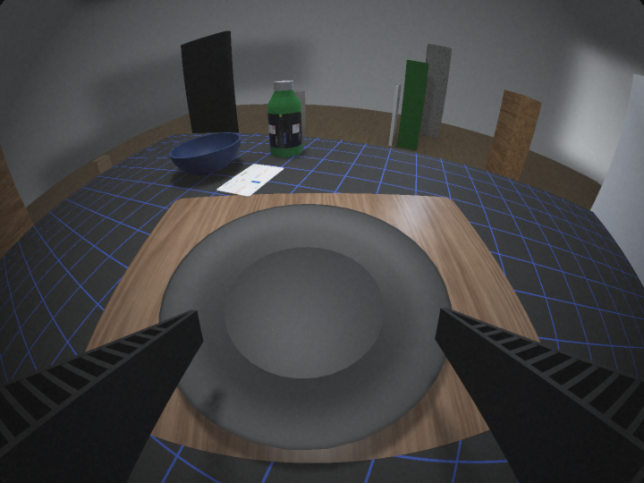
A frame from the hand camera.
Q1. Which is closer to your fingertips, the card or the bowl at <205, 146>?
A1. The card.

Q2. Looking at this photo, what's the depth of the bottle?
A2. Approximately 33.5 cm.

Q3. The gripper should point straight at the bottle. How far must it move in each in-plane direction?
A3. Left 4.9 cm, up 17.2 cm.

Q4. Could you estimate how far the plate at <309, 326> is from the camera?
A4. Approximately 14.9 cm.

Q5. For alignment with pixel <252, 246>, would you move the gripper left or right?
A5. Left.

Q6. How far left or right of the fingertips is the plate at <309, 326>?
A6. Left 0.6 cm.

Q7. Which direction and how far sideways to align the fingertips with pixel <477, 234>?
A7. Right 16.9 cm.

